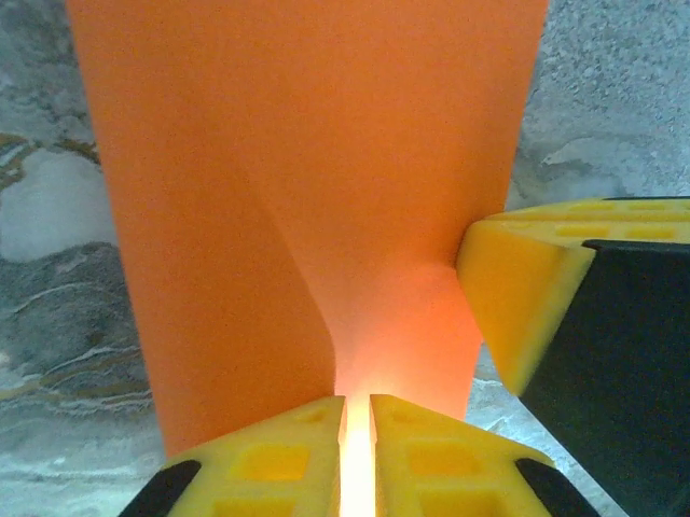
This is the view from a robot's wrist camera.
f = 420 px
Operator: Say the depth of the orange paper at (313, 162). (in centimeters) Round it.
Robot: approximately 8 cm
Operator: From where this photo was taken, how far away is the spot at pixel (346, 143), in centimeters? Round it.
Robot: approximately 8 cm
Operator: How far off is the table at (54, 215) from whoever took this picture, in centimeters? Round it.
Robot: approximately 7 cm
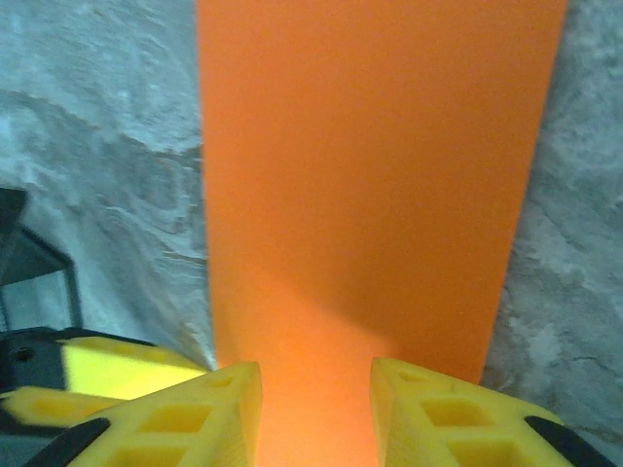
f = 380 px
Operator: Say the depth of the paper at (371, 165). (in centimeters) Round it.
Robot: approximately 9 cm
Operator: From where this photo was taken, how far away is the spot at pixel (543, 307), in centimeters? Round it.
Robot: approximately 8 cm
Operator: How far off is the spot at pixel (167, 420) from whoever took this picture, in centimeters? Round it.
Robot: approximately 7 cm
